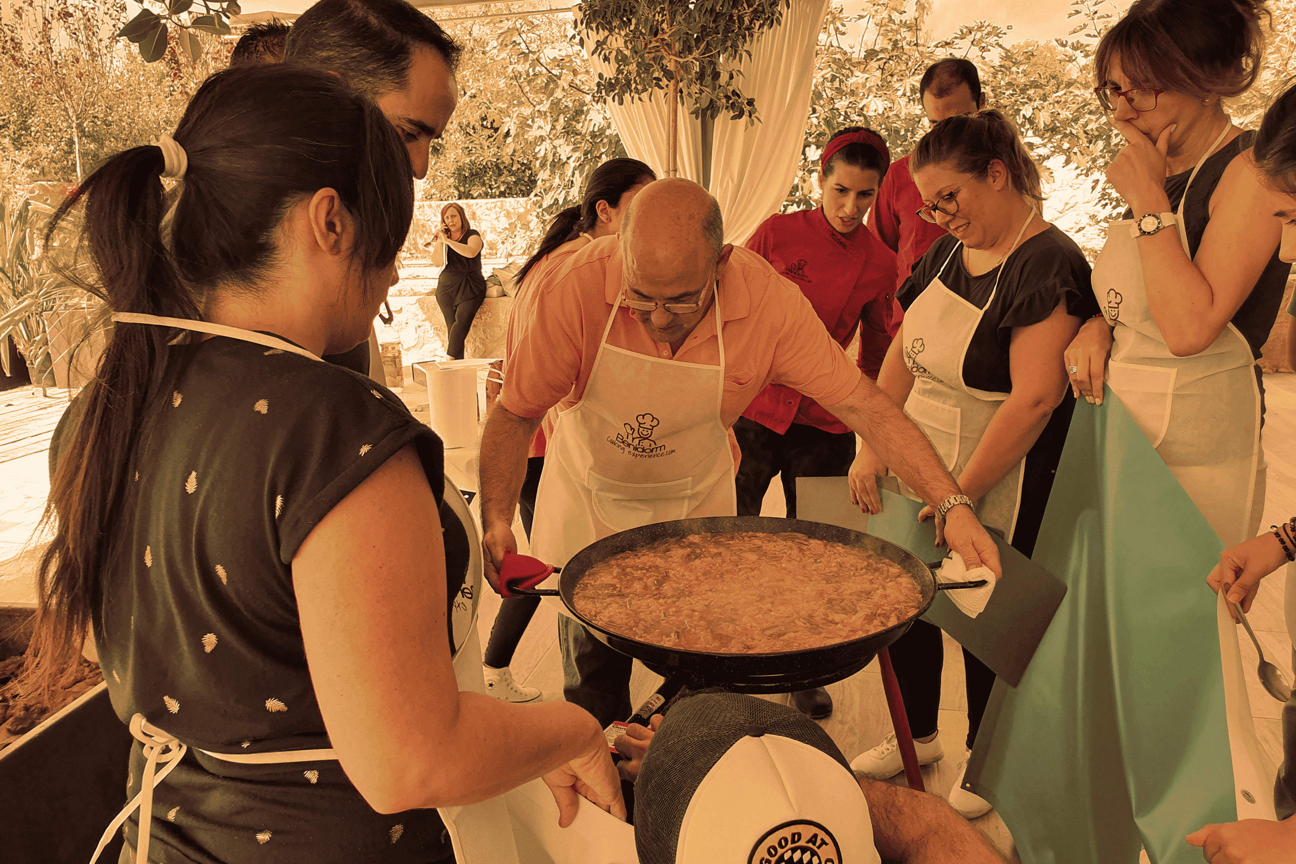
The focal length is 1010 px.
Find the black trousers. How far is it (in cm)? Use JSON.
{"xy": [516, 606], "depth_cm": 267.3}
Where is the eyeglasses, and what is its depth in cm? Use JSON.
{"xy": [666, 306], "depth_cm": 181.3}
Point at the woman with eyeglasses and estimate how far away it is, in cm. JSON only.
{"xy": [980, 375], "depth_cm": 208.5}
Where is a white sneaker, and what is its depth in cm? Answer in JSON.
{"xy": [892, 759], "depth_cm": 237.8}
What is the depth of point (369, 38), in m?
1.477
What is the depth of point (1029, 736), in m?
1.902
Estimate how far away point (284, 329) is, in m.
1.064
